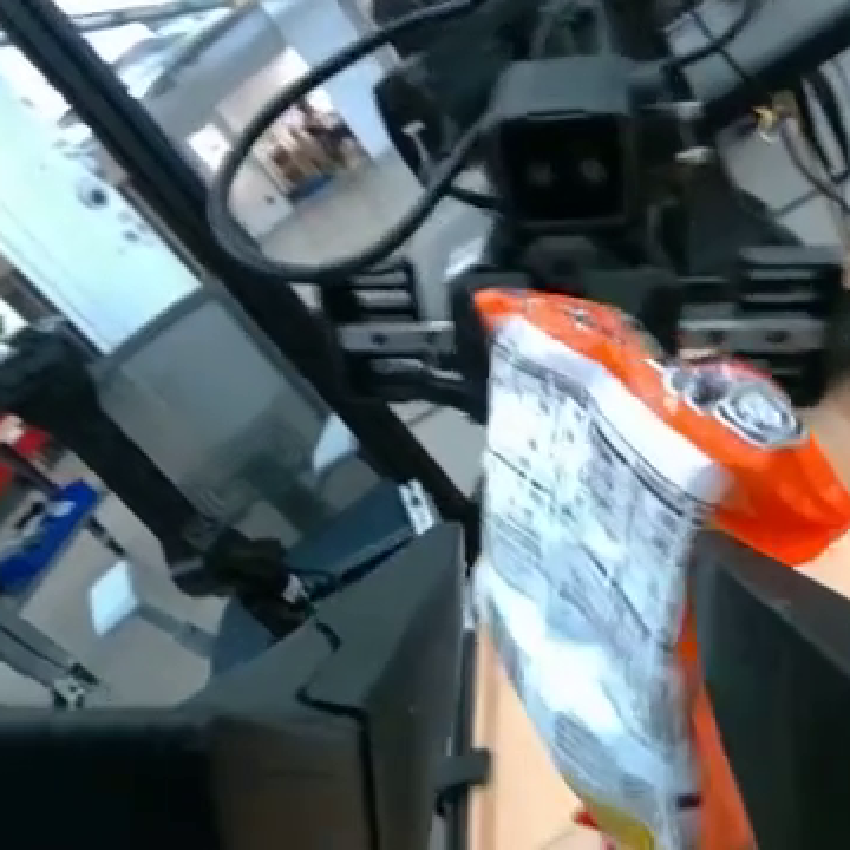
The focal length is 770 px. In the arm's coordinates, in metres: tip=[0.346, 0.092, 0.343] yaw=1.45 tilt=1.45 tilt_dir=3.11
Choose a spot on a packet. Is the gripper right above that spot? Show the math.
Packet: pixel (652, 449)
Going straight down, the gripper lands at: (646, 644)
Error right in the picture: about 0.014 m
Error up in the picture: about 0.016 m
Picture right, in the arm's axes = (cos(yaw), sin(yaw)) = (cos(1.45), sin(1.45)) = (0.121, 0.993)
Picture up, in the arm's axes = (-sin(yaw), cos(yaw)) = (-0.993, 0.121)
Move = error right * picture right + error up * picture up = 0.014 * (0.121, 0.993) + 0.016 * (-0.993, 0.121) = (-0.014, 0.016) m
Target = tip + move = (0.346, 0.092) + (-0.014, 0.016) = (0.332, 0.108) m
Distance to move = sqrt((-0.014)^2 + 0.016^2) = 0.021 m
Lined up (within 0.02 m)? 0.021 >= 0.02, so no
